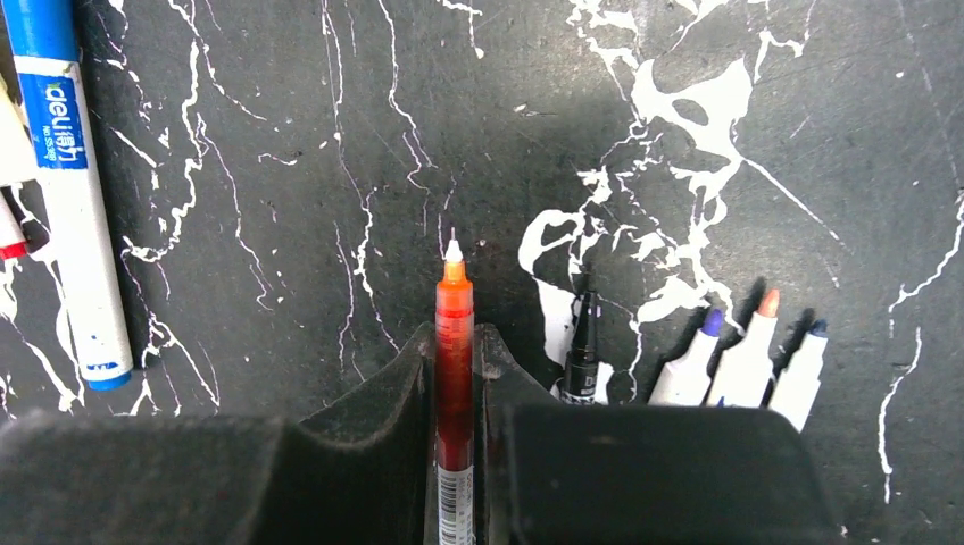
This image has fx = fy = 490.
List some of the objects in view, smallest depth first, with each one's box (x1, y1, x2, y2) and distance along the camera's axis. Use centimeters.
- white marker: [768, 320, 828, 431]; 13.1 cm
- white marker: [706, 290, 779, 408]; 13.3 cm
- white marker: [649, 309, 724, 406]; 13.7 cm
- blue and white marker: [0, 0, 133, 391]; 14.1 cm
- black pen: [559, 291, 598, 404]; 14.5 cm
- red and white marker: [0, 196, 27, 260]; 17.7 cm

